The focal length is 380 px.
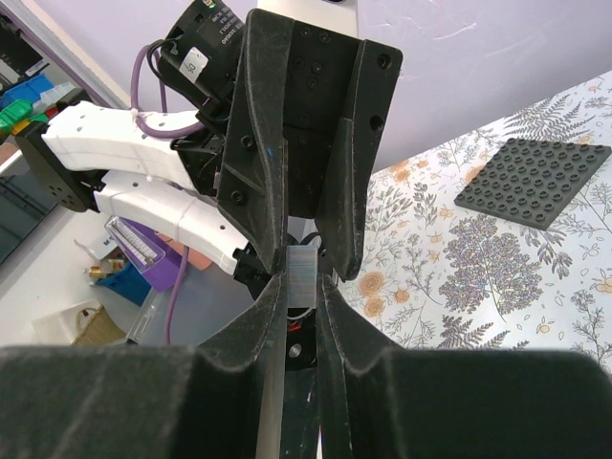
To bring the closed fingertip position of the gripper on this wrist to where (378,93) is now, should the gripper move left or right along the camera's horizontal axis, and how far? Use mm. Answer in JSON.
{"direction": "right", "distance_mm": 37}

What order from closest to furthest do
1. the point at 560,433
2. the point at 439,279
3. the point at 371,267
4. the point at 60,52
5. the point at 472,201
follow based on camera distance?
the point at 560,433 < the point at 439,279 < the point at 472,201 < the point at 371,267 < the point at 60,52

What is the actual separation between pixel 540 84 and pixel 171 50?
573 mm

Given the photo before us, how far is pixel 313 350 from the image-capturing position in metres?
0.492

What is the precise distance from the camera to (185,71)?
0.257m

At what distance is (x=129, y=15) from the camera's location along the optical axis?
60.1cm

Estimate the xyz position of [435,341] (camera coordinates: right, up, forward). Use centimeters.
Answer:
(13.9, -11.6, 40.2)

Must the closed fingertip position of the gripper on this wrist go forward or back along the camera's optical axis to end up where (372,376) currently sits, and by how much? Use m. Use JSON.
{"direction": "back", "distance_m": 0.108}

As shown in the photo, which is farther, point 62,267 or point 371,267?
point 62,267

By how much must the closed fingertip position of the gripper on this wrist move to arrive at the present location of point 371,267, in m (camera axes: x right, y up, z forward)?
(0.094, -0.029, 0.388)

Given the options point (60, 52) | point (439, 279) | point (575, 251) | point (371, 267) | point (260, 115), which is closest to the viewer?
point (260, 115)

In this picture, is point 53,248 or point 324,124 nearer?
point 324,124

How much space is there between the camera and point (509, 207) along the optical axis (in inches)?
17.77

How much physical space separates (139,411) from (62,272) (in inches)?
99.27

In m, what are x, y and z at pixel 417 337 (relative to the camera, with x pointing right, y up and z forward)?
(0.124, -0.116, 0.419)

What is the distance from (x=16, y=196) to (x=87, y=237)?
410 mm

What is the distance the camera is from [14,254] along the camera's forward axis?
198.6 centimetres

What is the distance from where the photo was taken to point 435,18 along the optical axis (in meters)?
0.540

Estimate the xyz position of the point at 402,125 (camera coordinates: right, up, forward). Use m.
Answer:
(0.170, 0.191, 0.665)

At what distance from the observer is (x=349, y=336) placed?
0.085m

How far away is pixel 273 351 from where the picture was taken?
0.078 metres

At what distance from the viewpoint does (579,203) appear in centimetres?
40.9

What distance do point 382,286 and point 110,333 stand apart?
2041 mm

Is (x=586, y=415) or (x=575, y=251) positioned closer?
(x=586, y=415)

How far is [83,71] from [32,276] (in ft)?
6.038

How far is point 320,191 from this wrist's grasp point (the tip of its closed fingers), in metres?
0.077

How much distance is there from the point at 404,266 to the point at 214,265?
0.476 metres
